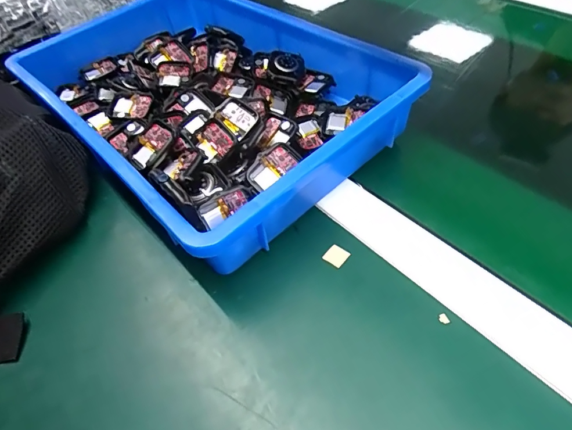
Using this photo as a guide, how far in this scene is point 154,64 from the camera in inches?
16.92

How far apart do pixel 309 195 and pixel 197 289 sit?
0.111 meters

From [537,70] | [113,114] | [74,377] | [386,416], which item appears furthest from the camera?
[537,70]

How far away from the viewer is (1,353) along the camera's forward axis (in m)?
0.277

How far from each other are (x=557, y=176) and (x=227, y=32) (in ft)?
2.991

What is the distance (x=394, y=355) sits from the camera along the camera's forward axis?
0.253 meters

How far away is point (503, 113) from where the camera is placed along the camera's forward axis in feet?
3.399

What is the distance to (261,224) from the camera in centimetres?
26.5

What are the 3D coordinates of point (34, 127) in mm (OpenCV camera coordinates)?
(-201, -70, 316)

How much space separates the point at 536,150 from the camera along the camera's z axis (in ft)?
3.227

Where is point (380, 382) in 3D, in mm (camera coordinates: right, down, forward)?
(57, 101, 243)

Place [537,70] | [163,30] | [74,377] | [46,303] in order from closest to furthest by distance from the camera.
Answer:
[74,377] → [46,303] → [163,30] → [537,70]

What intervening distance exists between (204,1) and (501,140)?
82.1 cm

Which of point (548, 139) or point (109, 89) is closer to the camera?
point (109, 89)

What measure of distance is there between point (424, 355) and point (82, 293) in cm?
24.9

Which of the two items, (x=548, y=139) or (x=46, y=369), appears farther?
(x=548, y=139)

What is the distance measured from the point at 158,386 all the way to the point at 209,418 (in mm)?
41

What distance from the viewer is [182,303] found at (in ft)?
0.945

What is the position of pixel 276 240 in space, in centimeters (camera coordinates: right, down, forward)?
(-0.8, 2.0, 31.4)

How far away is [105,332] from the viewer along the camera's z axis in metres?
0.281

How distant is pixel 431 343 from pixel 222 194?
171mm

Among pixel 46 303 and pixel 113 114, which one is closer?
pixel 46 303

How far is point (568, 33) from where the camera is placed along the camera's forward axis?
89.3cm
